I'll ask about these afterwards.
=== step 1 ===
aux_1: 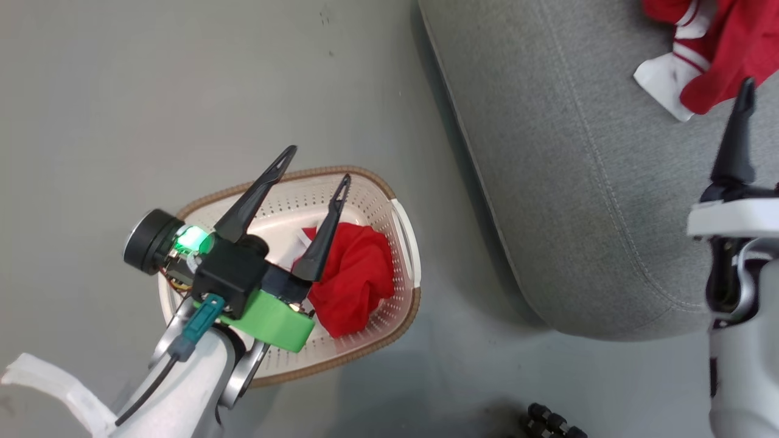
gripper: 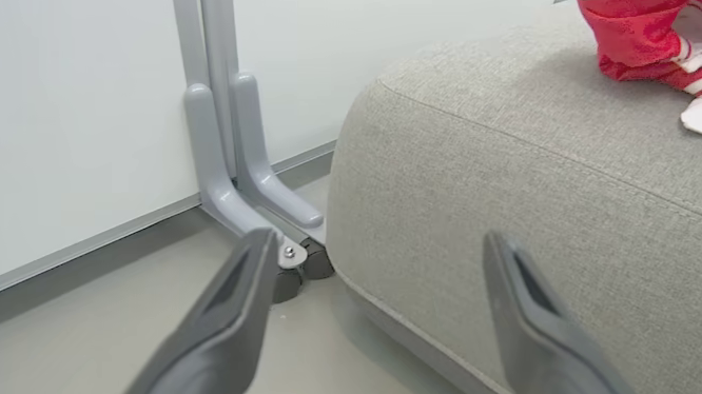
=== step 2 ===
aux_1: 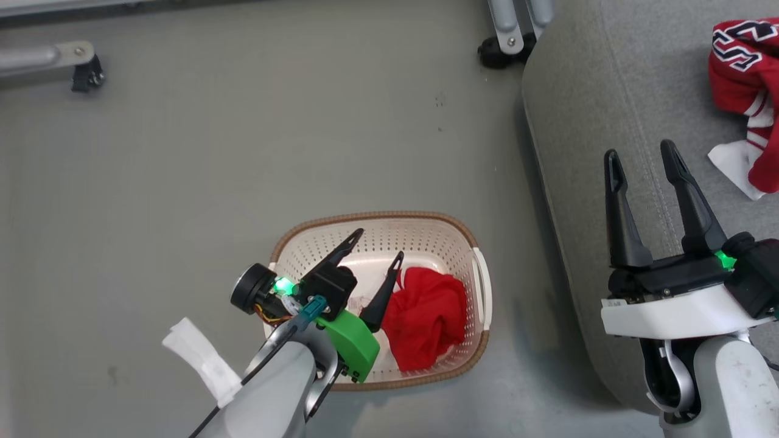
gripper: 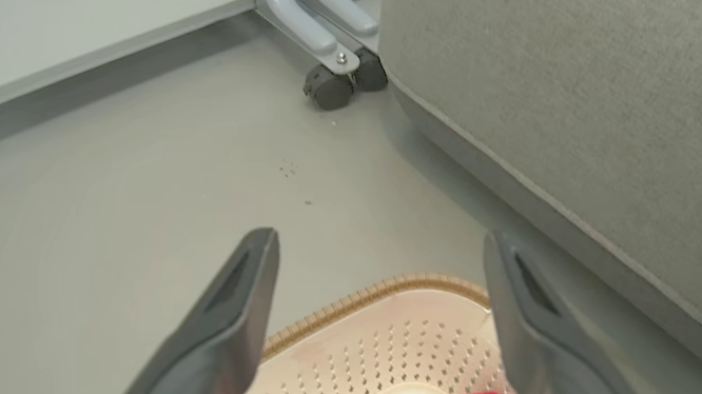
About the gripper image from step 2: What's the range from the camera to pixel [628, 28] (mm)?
332 millimeters
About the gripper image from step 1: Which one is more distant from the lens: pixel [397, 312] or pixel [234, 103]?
Pixel [234, 103]
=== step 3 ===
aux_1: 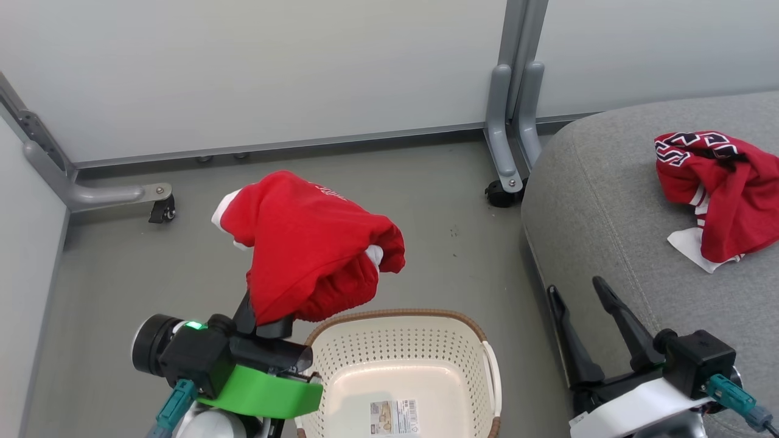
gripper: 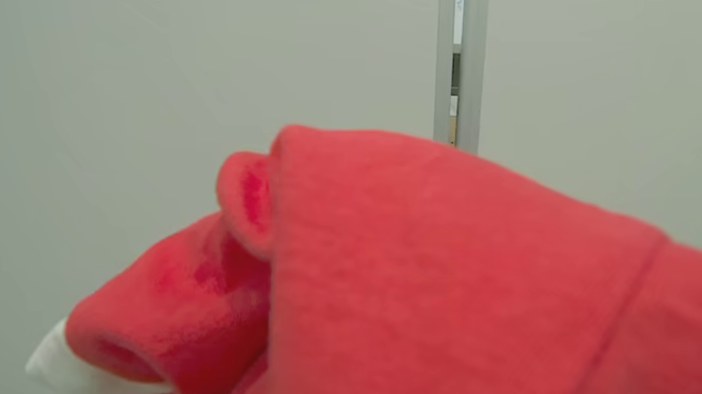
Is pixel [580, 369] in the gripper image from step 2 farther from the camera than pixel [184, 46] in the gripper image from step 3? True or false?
False
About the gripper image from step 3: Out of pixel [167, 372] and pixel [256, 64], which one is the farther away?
Pixel [256, 64]
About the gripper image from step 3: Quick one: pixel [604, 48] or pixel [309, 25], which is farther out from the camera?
Pixel [604, 48]
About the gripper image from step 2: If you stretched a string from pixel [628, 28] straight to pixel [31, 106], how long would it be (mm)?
704 millimeters
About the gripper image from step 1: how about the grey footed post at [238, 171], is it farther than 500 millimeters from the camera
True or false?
True
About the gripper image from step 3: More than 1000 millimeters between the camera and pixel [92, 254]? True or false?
False
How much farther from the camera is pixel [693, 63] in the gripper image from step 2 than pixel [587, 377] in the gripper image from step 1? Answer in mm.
238 millimeters
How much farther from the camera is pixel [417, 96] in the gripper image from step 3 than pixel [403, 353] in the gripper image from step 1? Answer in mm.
200 millimeters
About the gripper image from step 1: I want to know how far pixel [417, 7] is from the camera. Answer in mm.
932 millimeters
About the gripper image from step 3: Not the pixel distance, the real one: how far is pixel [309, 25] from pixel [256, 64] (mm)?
94 millimeters
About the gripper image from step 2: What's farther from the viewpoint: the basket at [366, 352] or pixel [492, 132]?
Pixel [492, 132]
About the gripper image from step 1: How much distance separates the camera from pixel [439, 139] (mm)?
424 millimeters
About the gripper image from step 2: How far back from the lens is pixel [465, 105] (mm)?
480 millimeters
